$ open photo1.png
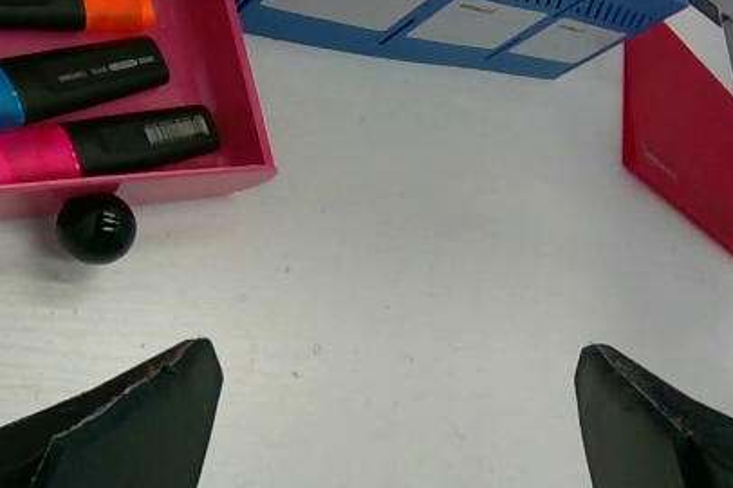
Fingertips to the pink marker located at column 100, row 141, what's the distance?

Approximately 8.4 inches

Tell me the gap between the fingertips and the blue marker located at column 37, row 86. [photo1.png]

Approximately 8.8 inches

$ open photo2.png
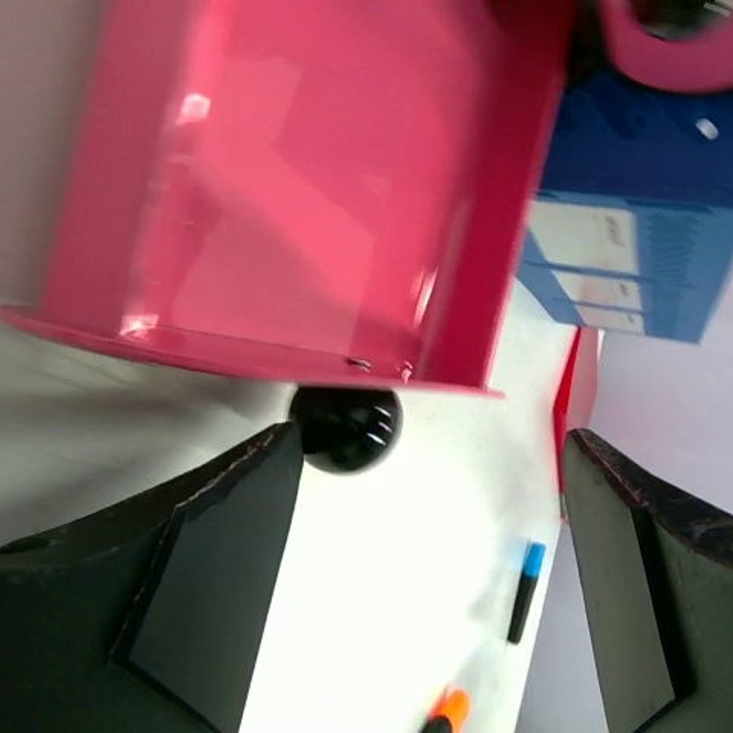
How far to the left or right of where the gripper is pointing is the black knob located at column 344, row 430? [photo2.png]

Left: 0.9 inches

